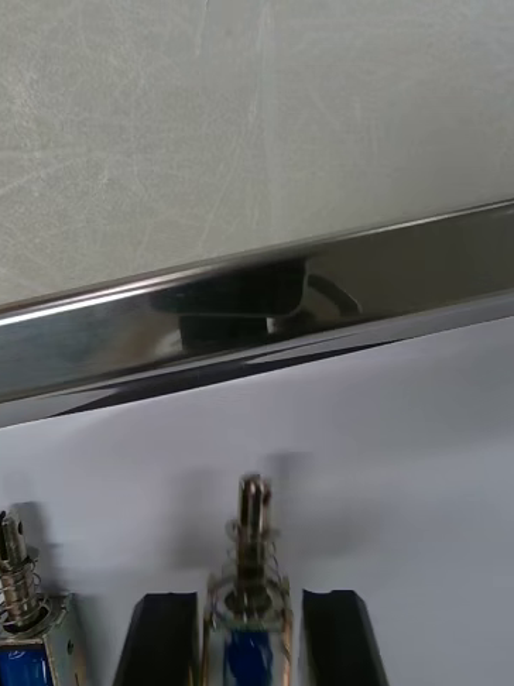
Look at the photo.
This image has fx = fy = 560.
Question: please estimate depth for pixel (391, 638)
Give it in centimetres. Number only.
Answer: 12.2

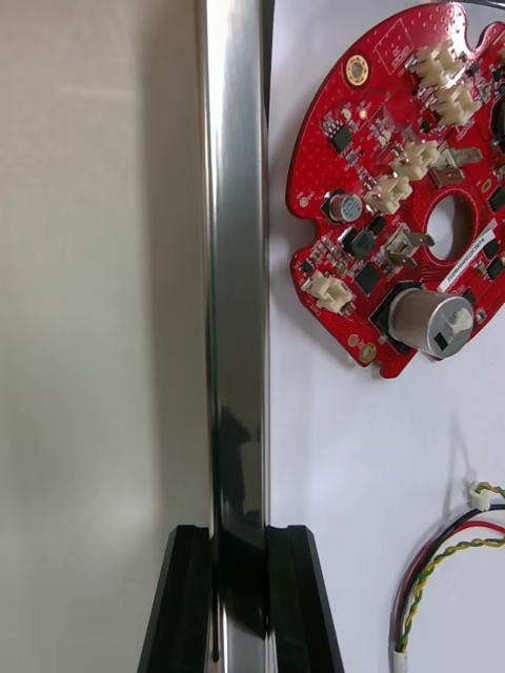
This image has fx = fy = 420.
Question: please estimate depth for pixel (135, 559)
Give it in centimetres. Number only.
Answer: 11.2

